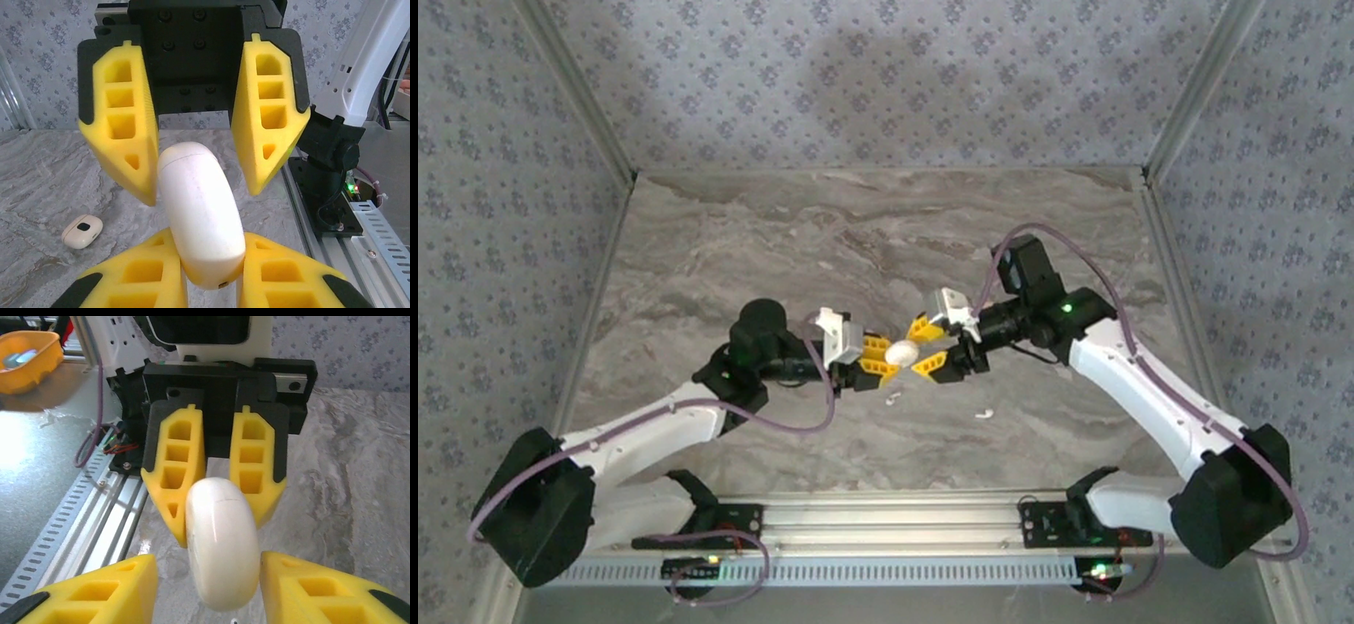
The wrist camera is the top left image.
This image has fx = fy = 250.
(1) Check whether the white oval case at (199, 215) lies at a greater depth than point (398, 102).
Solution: no
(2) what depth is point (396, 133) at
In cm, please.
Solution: ~61.4 cm
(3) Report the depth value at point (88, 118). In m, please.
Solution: ~0.096 m
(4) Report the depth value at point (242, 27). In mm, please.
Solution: ~111 mm
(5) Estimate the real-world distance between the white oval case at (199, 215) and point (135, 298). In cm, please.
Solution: ~2.4 cm
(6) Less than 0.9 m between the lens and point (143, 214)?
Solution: yes
